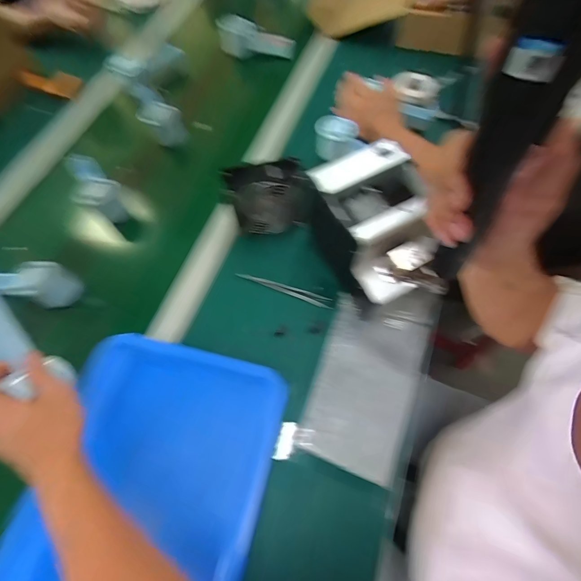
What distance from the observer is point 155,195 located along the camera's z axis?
0.685 metres

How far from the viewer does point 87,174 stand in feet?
1.908

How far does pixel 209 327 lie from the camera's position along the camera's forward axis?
18.37 inches

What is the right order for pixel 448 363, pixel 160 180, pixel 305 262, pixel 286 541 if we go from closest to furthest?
1. pixel 286 541
2. pixel 305 262
3. pixel 160 180
4. pixel 448 363

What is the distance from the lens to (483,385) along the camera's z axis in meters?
1.111

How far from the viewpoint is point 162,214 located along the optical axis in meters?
0.712

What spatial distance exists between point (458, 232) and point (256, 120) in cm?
96.3

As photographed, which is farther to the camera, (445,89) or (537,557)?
(445,89)

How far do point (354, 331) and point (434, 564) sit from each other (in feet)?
0.849

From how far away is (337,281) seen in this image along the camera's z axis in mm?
500

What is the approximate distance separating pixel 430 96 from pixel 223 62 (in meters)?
0.536

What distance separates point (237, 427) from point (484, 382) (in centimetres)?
102.9

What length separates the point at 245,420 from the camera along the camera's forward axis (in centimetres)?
45.2

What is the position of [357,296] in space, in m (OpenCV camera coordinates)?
(0.105, 0.010, 0.489)

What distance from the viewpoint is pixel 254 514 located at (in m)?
0.399

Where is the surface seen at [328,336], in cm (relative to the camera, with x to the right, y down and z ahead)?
(5.5, 6.8, 45.5)

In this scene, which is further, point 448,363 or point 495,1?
point 448,363

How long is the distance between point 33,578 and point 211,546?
0.198 metres

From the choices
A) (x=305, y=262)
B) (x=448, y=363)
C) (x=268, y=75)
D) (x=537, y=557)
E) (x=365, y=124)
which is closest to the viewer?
(x=537, y=557)

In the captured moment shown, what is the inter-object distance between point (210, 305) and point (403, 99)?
1.950 feet

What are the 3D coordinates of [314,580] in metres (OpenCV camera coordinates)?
(0.028, 0.334, 0.358)

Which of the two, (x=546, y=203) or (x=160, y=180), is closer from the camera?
(x=546, y=203)

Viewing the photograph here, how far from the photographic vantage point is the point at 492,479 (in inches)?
11.08
